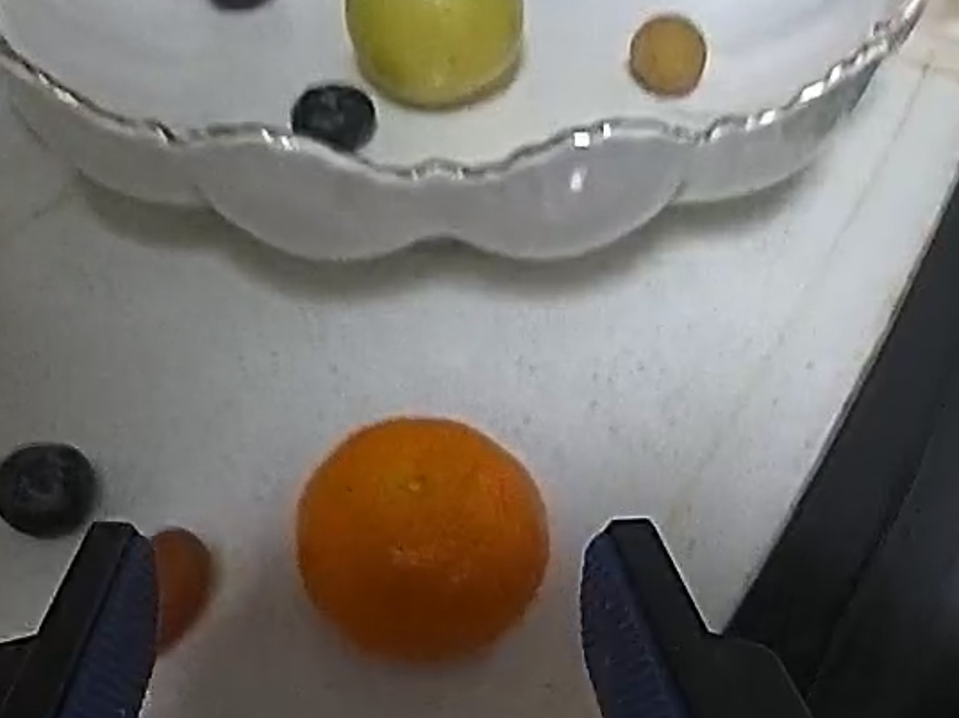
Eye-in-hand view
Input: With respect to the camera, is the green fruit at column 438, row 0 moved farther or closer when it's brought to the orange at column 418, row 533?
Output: closer
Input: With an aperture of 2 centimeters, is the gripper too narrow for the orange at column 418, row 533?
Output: yes
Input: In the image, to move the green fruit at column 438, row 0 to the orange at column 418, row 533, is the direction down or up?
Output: down
